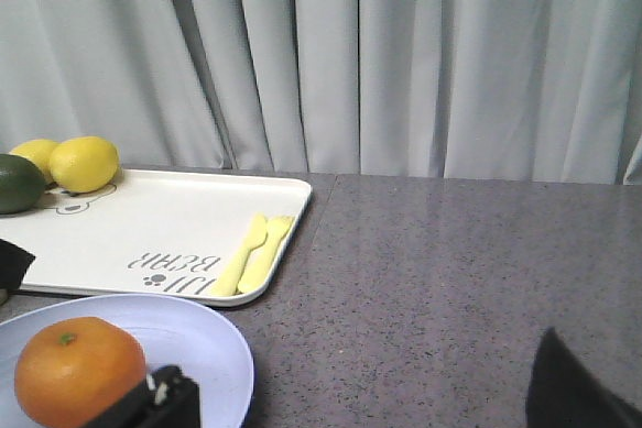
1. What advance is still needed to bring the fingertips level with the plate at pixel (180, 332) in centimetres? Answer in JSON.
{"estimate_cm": 27.1}
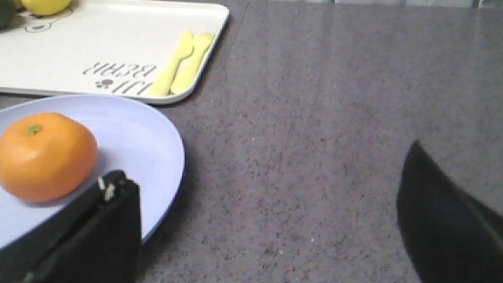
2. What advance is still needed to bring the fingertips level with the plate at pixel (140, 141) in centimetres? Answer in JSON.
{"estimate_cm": 25.6}
